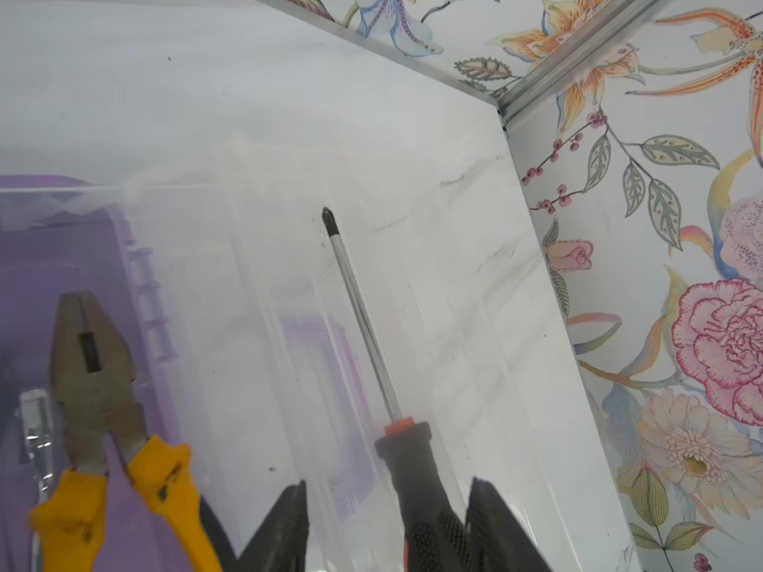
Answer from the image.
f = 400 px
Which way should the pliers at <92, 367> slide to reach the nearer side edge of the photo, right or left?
left
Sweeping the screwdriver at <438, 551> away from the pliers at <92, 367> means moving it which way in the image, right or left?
right
